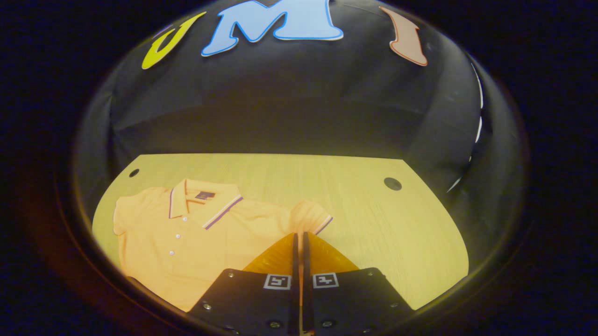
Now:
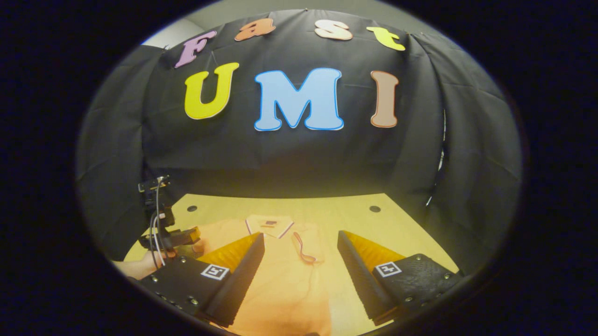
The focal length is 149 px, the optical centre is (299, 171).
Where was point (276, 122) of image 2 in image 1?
[230, 40]
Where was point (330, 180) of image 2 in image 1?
[319, 126]
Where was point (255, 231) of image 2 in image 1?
[176, 210]
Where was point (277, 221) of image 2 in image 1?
[215, 194]
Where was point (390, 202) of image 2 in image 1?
[412, 175]
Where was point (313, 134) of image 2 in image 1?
[287, 46]
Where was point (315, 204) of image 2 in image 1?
[289, 165]
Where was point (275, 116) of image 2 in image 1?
[231, 35]
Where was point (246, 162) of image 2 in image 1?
[188, 102]
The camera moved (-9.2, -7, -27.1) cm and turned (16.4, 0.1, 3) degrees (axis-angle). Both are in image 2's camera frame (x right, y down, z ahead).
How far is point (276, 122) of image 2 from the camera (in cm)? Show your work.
Match in image 1: (230, 40)
Lens distortion: too large to triangulate
Depth by eye ≈ 53.9 cm
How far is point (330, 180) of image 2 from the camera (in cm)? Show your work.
Match in image 1: (319, 126)
Lens distortion: too large to triangulate
Depth by eye ≈ 65.4 cm
